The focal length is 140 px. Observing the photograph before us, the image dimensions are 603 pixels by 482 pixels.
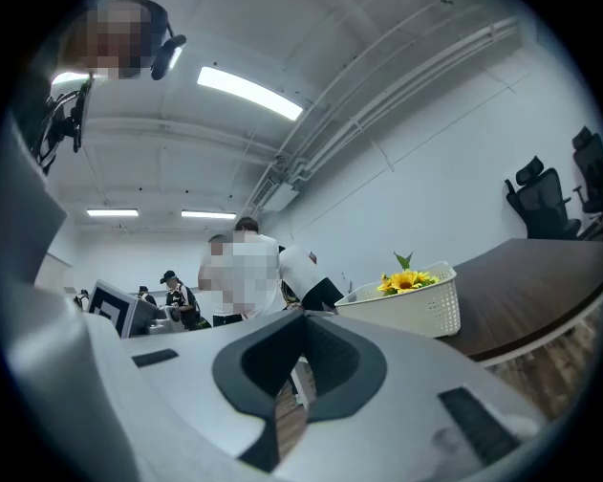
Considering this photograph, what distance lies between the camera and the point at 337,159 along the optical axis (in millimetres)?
2412

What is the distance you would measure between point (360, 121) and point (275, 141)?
1.52 metres

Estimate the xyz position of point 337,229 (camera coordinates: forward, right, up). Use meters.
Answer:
(2.510, 0.646, 0.213)

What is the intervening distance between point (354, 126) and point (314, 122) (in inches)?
34.37

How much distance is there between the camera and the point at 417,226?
1.53 metres

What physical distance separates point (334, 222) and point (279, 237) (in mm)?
1887

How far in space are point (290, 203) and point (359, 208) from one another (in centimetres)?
185.9

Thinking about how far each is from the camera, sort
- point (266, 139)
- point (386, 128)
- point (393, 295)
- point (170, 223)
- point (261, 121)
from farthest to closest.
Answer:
point (170, 223) → point (266, 139) → point (261, 121) → point (386, 128) → point (393, 295)

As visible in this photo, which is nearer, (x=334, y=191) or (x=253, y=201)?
(x=334, y=191)

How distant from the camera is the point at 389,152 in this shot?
1711 mm

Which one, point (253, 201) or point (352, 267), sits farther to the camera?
point (253, 201)

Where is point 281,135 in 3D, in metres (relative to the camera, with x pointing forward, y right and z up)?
(2.263, -0.371, 1.917)

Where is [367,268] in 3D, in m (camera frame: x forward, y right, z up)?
(2.097, 1.020, -0.424)

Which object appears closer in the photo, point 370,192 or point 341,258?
point 370,192

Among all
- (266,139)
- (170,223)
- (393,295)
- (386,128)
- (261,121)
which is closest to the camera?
(393,295)

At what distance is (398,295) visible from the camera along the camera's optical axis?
28.2cm

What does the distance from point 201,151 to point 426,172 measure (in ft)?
10.80

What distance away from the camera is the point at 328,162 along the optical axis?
2576 mm

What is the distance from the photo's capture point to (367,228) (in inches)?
81.96

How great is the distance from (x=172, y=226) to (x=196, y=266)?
1249 millimetres

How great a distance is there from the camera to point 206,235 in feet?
12.37

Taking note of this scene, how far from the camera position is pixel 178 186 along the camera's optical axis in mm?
2409

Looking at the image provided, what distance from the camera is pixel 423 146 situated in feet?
4.38
